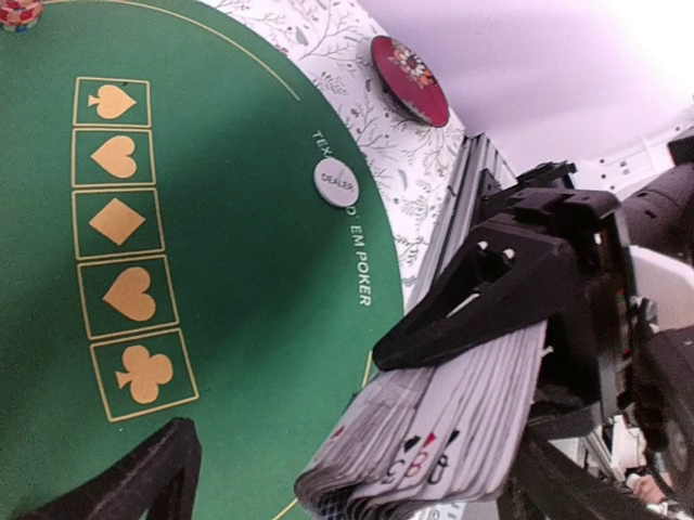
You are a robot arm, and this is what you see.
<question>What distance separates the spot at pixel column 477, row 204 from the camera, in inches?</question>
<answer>19.7 in</answer>
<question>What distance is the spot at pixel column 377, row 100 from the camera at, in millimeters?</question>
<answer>422 mm</answer>
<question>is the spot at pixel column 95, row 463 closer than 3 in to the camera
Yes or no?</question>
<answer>No</answer>
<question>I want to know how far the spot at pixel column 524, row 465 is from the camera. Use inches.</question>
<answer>2.8 in</answer>
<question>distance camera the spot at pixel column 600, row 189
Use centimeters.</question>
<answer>36.6 cm</answer>
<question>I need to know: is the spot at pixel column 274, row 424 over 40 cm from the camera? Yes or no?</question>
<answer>No</answer>
